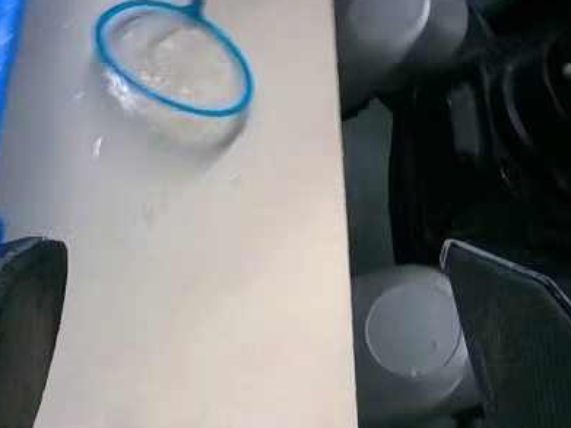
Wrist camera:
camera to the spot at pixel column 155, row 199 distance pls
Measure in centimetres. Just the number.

21

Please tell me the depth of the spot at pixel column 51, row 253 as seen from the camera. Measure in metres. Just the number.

0.09

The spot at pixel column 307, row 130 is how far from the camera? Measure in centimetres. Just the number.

24

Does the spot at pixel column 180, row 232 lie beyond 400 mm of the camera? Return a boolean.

false

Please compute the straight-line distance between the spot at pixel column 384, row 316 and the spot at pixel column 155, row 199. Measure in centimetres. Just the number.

22

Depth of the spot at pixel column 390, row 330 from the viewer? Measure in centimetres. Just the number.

38

